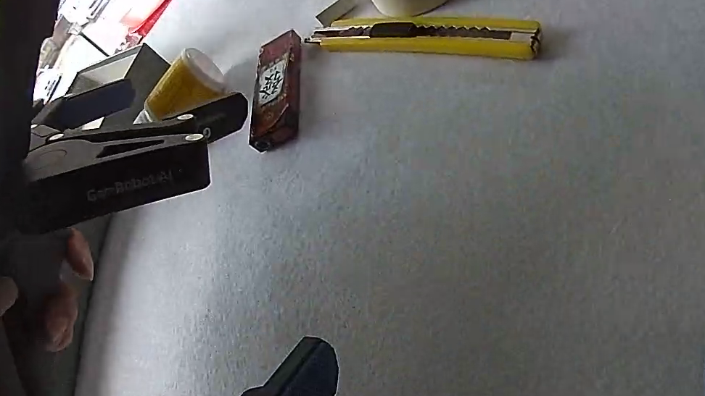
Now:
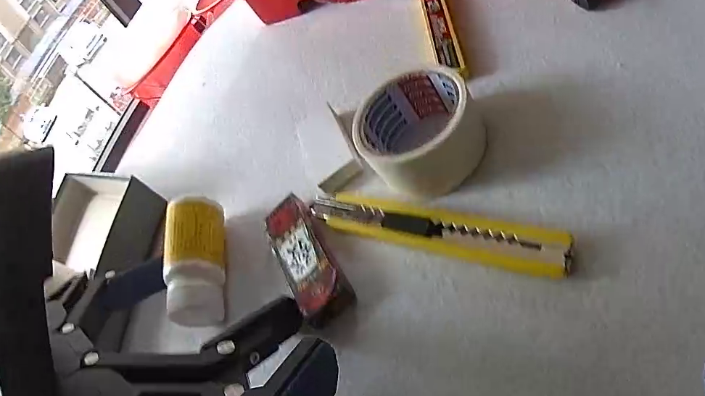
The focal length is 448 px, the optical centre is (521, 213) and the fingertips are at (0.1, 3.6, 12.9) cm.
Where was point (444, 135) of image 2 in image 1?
out of view
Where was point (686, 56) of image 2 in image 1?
out of view
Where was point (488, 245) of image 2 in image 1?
[463, 38]
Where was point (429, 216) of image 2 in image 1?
[412, 22]
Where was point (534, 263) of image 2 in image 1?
[504, 47]
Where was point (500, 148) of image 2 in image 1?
out of view
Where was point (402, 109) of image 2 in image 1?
out of view
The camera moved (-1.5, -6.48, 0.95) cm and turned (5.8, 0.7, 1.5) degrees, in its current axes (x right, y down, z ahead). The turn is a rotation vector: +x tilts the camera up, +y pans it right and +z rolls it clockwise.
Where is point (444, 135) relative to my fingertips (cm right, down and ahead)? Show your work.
Match in image 1: out of view, so can't triangulate
Estimated depth ≈ 16.5 cm
Right of the camera = (x - centre x) * depth / focal length = (444 - 521) * 16.5 / 448 = -2.8 cm
Down from the camera = (y - centre y) * depth / focal length = (135 - 213) * 16.5 / 448 = -2.9 cm
Offset = (right, down, depth) - fingertips = (-2.8, -2.9, 16.5) - (0.1, 3.6, 12.9) = (-2.9, -6.5, 3.6) cm
Between the fingers? no
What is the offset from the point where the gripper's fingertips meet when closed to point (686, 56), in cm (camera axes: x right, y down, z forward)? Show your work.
Match in image 1: out of view, so can't triangulate
Estimated depth ≈ 19.4 cm
Right of the camera ≈ 7.9 cm
Down from the camera ≈ -7.5 cm
Offset = (right, down, depth) - fingertips = (7.9, -7.5, 19.4) - (0.1, 3.6, 12.9) = (7.8, -11.1, 6.5) cm
Between the fingers? no
